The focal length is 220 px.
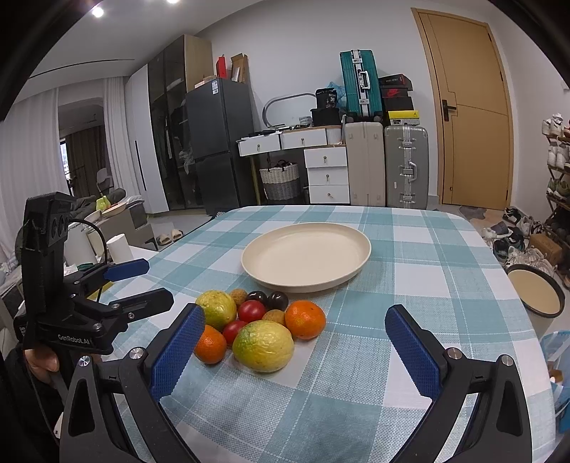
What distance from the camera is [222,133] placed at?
183.2 cm

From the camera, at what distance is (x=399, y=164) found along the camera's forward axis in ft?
4.850

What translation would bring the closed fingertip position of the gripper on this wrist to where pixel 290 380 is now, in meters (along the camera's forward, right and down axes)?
(0.040, -0.006, 0.084)

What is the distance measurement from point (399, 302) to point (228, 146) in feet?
6.813

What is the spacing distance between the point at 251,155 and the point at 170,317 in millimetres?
2047

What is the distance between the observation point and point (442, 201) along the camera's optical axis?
1.903 metres

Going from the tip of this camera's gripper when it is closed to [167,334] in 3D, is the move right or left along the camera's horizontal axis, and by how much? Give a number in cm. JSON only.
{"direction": "left", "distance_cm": 5.3}

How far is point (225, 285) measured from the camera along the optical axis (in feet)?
1.051

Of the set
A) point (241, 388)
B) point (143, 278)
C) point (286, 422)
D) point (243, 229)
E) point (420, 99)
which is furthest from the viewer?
point (420, 99)

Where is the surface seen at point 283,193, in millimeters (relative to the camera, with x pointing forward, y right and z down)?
(1997, -116, -489)

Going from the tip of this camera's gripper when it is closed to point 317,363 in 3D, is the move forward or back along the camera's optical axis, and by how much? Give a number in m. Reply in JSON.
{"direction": "forward", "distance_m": 0.054}

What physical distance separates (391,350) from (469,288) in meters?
0.159

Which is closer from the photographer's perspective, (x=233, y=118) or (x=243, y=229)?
(x=243, y=229)

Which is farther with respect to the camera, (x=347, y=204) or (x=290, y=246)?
(x=347, y=204)

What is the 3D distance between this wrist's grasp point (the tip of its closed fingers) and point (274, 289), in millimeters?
147

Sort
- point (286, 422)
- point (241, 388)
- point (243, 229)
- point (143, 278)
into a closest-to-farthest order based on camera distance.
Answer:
point (286, 422), point (241, 388), point (143, 278), point (243, 229)

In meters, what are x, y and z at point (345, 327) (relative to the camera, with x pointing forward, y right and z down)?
(0.221, 0.054, 0.088)

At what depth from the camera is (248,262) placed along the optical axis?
338 millimetres

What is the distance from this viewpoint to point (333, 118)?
159.2cm

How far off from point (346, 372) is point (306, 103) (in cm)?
226.9

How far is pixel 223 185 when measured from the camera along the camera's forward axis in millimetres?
2111

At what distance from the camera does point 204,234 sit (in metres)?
0.542

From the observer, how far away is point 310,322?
198 millimetres

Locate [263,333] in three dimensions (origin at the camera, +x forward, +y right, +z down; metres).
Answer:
(0.168, -0.027, 0.071)

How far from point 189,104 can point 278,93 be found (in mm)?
964

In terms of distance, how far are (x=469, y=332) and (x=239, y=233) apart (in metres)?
0.493
